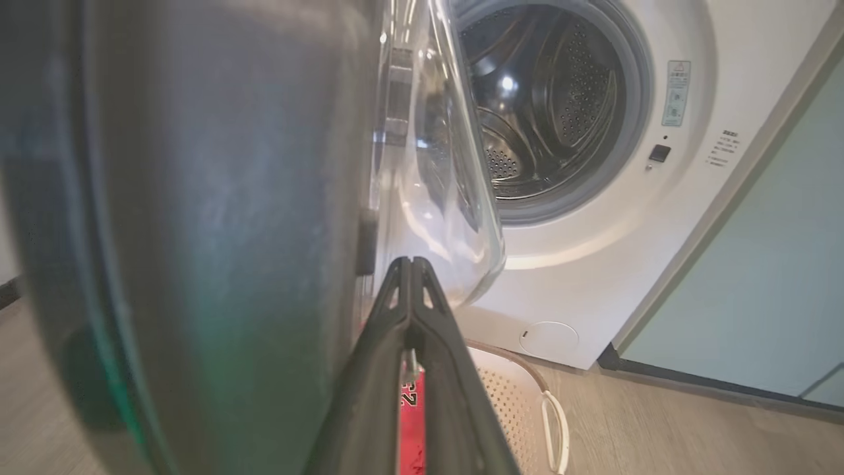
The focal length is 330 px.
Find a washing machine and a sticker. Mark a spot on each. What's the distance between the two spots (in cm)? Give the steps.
Washing machine: at (628, 88), depth ≈ 40.7 cm
Sticker: at (678, 66), depth ≈ 38.5 cm
Gap across the image ≈ 5.4 cm
Depth gap = 40.7 − 38.5 = 2.2 cm
Straight-line distance = √(gap across the image² + depth gap²) = √(5.4² + 2.2²) = 5.8 cm
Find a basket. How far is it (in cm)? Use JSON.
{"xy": [523, 400], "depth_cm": 51.0}
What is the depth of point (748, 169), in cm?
42.0
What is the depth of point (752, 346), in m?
0.578
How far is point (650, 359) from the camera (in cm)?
63.7
